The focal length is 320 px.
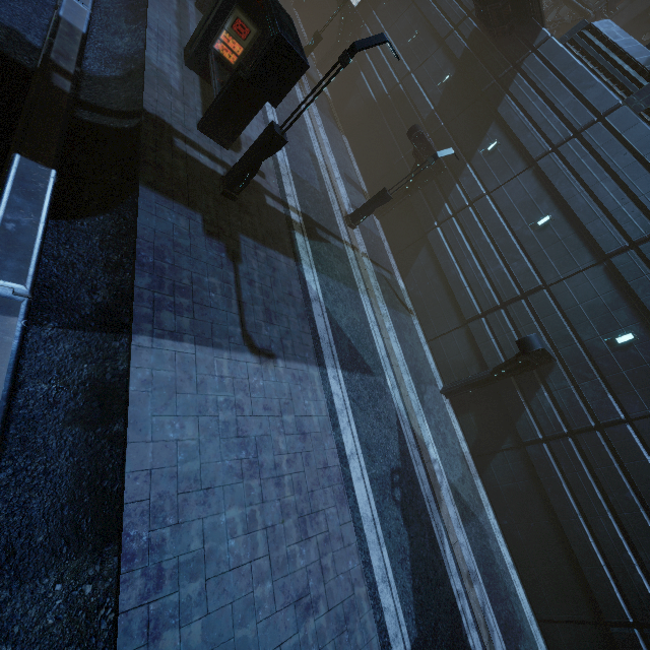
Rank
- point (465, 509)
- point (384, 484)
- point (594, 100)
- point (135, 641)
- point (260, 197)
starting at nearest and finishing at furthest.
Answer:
point (135, 641), point (384, 484), point (260, 197), point (465, 509), point (594, 100)

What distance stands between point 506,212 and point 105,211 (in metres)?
17.1

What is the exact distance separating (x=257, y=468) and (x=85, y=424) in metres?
3.06

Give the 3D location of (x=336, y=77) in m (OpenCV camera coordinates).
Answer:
(1.01, -21.34, 28.05)

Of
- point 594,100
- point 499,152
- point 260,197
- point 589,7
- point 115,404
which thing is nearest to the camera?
point 115,404

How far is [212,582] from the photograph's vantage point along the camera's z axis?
197 inches

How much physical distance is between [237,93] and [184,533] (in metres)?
11.1

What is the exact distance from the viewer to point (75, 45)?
8.47m

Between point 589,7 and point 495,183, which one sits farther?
point 589,7

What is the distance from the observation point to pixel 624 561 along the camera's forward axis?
36.9ft

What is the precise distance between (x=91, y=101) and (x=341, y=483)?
475 inches

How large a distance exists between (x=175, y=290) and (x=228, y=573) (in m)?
5.25

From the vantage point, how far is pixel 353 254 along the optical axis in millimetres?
15594

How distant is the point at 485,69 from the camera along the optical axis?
18.7 metres

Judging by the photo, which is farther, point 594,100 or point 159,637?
point 594,100

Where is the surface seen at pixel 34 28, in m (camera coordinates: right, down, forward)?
(-7.73, -7.86, 8.63)

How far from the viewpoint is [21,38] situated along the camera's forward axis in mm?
8211

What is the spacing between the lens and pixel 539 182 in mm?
15734

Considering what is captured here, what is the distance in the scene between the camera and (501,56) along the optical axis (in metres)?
18.2

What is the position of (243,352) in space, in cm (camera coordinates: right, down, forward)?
(-190, 65, 754)

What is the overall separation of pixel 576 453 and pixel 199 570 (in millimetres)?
14061

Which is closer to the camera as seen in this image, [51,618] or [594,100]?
[51,618]

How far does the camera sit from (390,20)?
987 inches
